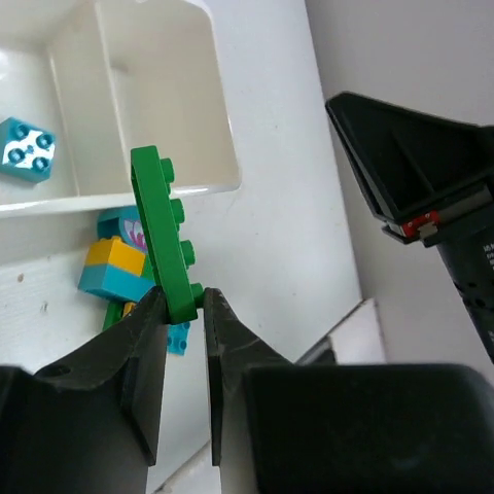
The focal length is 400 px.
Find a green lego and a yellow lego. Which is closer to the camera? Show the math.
Green lego: pixel (161, 215), depth ≈ 13.5 cm
Yellow lego: pixel (110, 251), depth ≈ 29.2 cm
Compare the depths: 13.5 < 29.2
Closer to the camera: green lego
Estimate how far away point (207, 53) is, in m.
0.31
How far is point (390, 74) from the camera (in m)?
0.63
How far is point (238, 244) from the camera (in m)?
0.46
